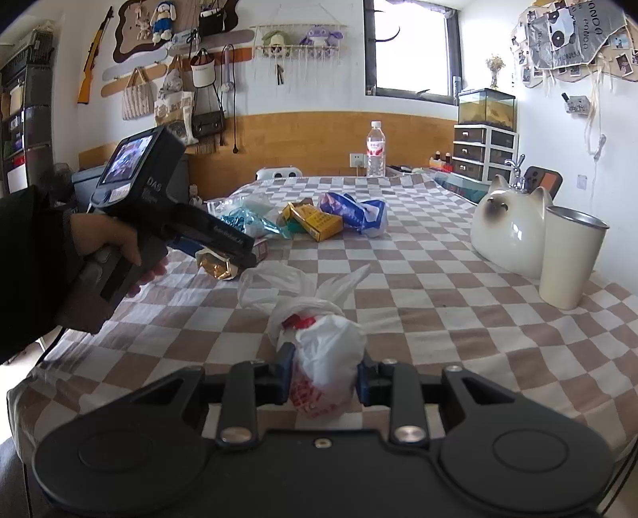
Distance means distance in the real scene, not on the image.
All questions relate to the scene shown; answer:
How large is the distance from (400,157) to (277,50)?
0.999m

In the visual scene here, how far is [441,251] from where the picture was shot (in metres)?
0.405

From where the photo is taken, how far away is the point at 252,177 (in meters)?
1.709

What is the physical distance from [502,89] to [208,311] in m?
1.608

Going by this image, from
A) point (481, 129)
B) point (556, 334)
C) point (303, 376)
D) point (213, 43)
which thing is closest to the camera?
point (303, 376)

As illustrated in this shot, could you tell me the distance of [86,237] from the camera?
0.551 ft

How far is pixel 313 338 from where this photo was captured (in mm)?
124

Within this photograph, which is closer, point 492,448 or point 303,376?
point 492,448

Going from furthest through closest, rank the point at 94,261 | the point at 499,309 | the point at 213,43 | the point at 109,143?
the point at 109,143
the point at 213,43
the point at 499,309
the point at 94,261

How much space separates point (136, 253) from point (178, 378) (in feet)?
0.572

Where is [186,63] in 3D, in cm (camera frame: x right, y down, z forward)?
(-86.2, -131.7, 133.2)

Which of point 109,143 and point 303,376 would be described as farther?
point 109,143

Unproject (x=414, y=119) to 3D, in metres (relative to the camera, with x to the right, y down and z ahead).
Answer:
(0.548, -0.968, 1.588)

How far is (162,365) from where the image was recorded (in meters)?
0.192

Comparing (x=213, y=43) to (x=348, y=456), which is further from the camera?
(x=213, y=43)

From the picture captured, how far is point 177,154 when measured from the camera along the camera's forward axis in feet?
0.741

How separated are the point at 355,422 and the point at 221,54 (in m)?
1.977

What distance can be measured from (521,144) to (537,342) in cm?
136.5

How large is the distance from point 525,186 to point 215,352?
0.434 m

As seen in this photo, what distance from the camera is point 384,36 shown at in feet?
4.607

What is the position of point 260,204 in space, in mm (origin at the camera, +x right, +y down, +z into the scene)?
(-99, -110, 435)

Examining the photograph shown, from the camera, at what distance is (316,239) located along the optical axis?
0.441 meters

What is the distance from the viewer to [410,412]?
0.066 meters
